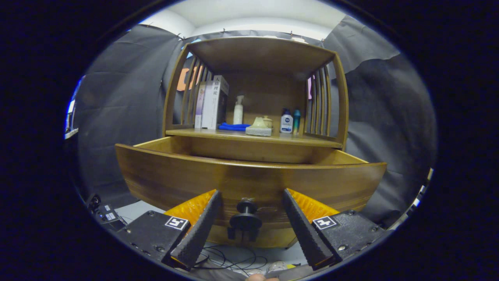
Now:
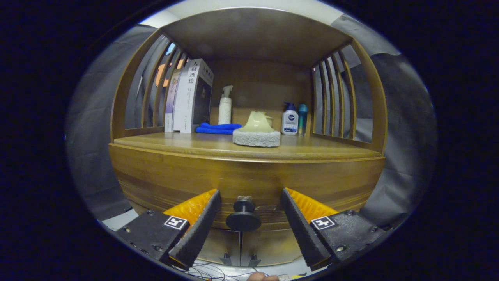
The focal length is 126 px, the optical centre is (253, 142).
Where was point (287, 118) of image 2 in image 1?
[284, 120]
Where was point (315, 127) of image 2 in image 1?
[306, 127]
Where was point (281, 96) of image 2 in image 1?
[281, 103]
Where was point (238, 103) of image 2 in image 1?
[248, 109]
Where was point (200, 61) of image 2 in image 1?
[221, 77]
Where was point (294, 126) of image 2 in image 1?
[290, 127]
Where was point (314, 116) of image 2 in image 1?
[306, 119]
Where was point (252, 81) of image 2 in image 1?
[258, 92]
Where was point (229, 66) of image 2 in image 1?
[241, 78]
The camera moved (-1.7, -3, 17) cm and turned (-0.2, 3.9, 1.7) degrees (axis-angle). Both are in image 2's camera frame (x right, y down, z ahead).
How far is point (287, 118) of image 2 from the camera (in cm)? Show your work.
In image 1: (284, 120)
Lens distortion: too large to triangulate
Depth by eye ≈ 45.5 cm
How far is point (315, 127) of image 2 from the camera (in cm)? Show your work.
In image 1: (306, 127)
Lens distortion: too large to triangulate
Depth by eye ≈ 46.9 cm
